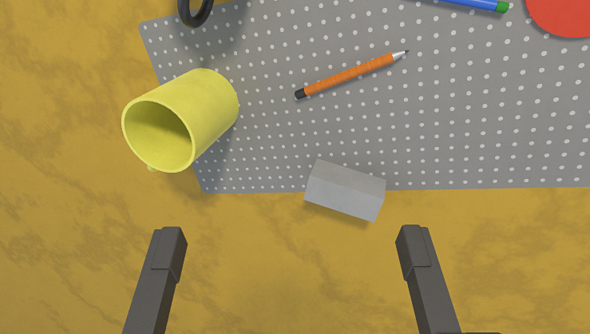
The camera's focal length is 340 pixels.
<question>Which sits closer to the camera, the block located at (346, 190) or pixel (137, 89), in this frame?
A) pixel (137, 89) B) the block located at (346, 190)</question>
<answer>B</answer>
<question>Work out how far the block located at (346, 190) is from pixel (323, 328).
A) 0.209 m B) 0.471 m C) 0.314 m</question>
<answer>C</answer>
<question>Nearer to camera: the mug located at (167, 133), or pixel (498, 81)?
A) pixel (498, 81) B) the mug located at (167, 133)</question>
<answer>A</answer>
<question>How far from the camera would you say the pen located at (350, 73) is?
A) 0.159 m B) 0.336 m C) 0.709 m D) 1.499 m</question>
<answer>B</answer>
<question>depth of pixel (462, 93)
A) 1.096 m B) 0.598 m C) 2.011 m D) 0.326 m</question>
<answer>D</answer>
